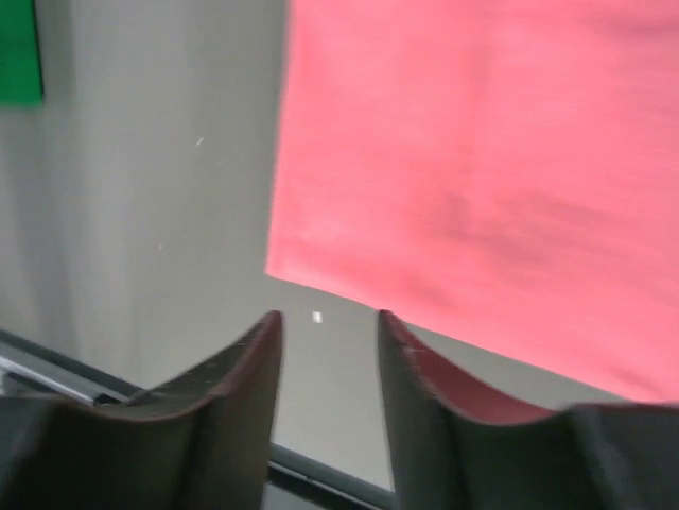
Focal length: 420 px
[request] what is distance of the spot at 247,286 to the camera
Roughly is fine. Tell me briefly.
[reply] I'd say 295 mm.
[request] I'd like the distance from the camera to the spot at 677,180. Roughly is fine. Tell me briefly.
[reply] The camera is 173 mm from the spot at 677,180.
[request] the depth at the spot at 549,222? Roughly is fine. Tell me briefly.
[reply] Its depth is about 199 mm.
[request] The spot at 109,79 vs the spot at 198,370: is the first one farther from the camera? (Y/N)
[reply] Y
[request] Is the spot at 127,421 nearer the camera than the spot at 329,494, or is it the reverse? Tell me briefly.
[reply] The spot at 127,421 sits closer.
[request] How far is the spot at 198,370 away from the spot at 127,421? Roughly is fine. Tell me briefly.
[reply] approx 50 mm
